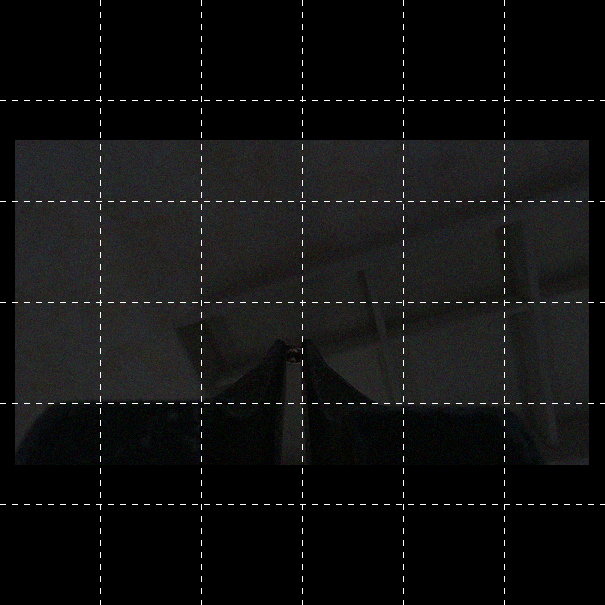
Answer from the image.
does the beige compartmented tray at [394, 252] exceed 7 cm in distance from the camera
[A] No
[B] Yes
B
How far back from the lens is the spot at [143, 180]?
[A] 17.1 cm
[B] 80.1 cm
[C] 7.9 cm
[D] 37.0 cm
A
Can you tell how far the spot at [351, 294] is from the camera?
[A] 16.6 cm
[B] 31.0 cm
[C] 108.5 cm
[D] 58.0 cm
A
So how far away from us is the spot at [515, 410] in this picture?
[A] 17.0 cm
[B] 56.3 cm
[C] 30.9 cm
A
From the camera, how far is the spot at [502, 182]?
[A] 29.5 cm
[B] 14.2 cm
B
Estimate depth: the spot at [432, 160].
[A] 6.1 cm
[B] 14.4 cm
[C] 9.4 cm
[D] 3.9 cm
B
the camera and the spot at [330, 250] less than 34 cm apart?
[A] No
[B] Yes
B
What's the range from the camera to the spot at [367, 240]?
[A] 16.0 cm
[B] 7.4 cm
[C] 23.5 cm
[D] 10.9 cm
A
